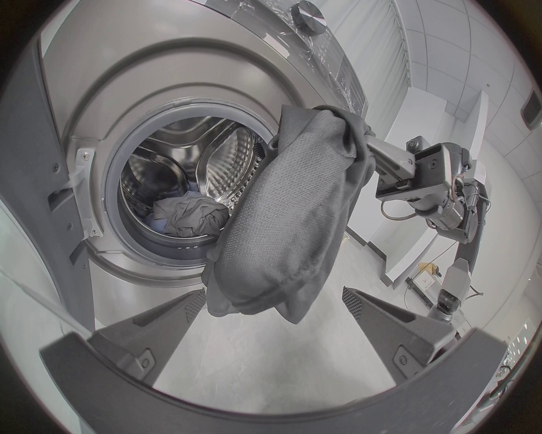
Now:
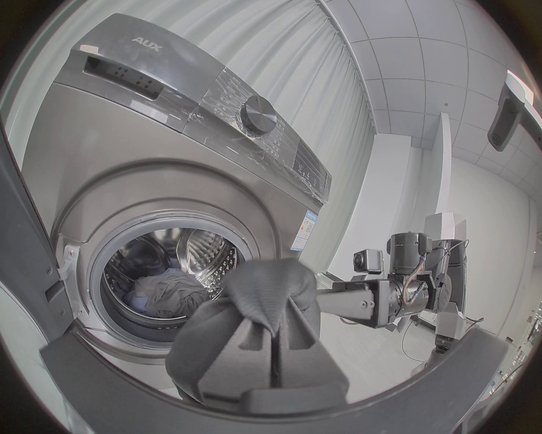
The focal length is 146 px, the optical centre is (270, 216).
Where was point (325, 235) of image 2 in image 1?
hidden
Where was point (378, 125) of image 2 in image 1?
[414, 79]
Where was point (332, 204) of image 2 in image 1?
hidden
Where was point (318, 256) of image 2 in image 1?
hidden
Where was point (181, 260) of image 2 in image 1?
[200, 184]
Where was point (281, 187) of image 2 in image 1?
[322, 95]
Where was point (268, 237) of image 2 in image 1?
hidden
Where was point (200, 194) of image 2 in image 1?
[240, 83]
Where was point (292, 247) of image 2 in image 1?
hidden
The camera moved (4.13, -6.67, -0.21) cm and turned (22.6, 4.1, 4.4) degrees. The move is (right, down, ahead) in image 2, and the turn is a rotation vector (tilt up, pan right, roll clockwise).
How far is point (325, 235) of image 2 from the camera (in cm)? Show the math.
In image 1: hidden, so can't triangulate
Depth ≈ 185.2 cm
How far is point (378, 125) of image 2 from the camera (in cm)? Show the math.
In image 1: (414, 79)
Lens distortion: too large to triangulate
Depth ≈ 208.4 cm
